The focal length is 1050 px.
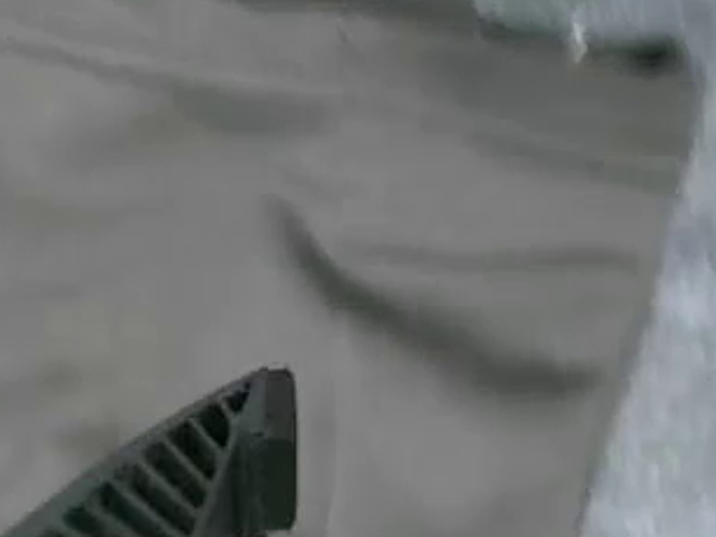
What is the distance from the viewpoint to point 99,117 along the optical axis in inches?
9.11

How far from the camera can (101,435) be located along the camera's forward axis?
0.240 metres

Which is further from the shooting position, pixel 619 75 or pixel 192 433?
pixel 619 75

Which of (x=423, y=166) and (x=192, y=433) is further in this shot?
(x=423, y=166)

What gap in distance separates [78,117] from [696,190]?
132 millimetres

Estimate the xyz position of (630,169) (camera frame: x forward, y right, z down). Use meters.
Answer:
(0.210, 0.055, -0.020)

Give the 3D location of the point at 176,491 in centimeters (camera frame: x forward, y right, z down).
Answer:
(10.9, -1.9, 2.3)

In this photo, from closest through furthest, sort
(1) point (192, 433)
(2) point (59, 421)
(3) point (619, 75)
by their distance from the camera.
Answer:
(1) point (192, 433) → (3) point (619, 75) → (2) point (59, 421)

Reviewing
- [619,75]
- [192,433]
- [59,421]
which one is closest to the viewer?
[192,433]

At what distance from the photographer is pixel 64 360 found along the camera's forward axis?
0.788 ft

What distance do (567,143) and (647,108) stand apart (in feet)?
0.055

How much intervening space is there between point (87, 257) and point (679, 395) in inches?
5.15

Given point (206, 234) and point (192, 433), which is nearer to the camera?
point (192, 433)

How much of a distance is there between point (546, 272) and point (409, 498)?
0.058 m

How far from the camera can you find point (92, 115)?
23.2 centimetres

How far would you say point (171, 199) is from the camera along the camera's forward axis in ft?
0.756

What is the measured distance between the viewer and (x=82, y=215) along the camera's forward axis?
0.235 meters

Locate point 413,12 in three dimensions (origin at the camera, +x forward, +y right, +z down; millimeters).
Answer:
(214, 12, -53)

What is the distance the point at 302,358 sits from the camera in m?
0.229

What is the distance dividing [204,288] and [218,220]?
0.61 inches

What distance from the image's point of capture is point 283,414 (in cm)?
12.6

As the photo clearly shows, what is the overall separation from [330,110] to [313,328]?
0.047 m

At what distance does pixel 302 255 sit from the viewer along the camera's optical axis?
0.226 metres
